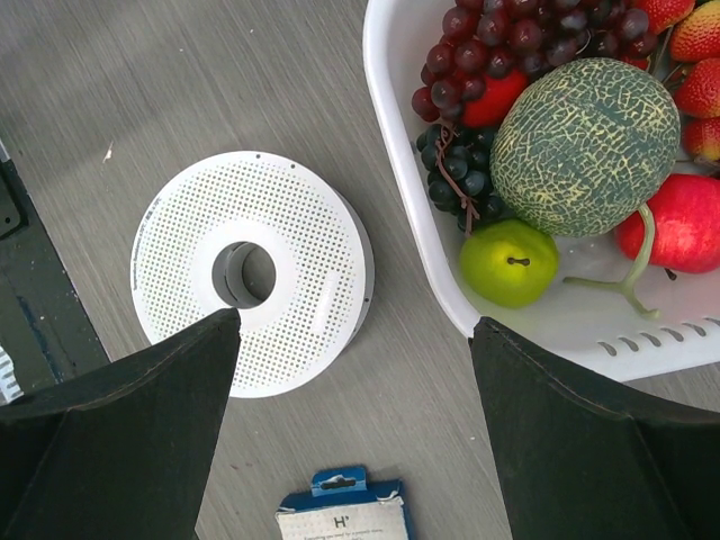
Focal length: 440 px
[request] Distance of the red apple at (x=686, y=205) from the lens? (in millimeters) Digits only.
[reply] 299
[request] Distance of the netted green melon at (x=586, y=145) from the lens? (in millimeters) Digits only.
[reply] 263
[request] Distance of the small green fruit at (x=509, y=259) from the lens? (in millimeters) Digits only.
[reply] 295
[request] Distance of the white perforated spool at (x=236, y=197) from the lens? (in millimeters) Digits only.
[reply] 353
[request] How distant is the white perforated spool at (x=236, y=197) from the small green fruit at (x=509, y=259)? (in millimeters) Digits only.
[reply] 214
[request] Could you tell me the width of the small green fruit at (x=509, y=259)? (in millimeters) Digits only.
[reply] 69
